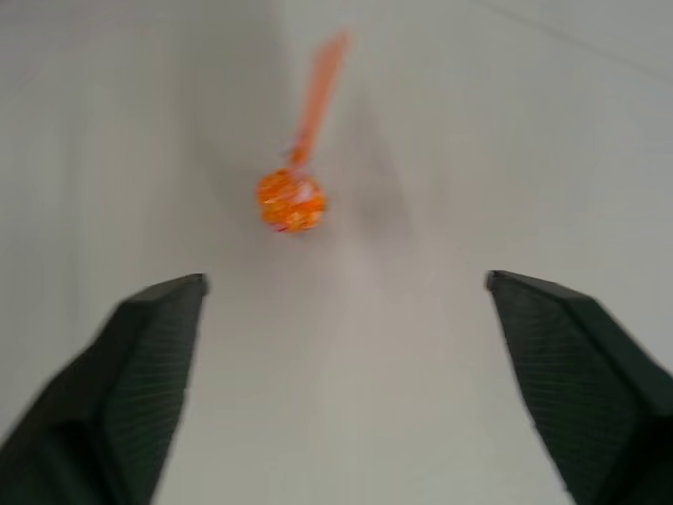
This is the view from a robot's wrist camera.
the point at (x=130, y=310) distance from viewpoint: 7.2 centimetres
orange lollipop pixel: (x=292, y=201)
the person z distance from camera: No person in view
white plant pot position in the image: No white plant pot visible
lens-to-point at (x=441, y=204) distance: 17.4 centimetres
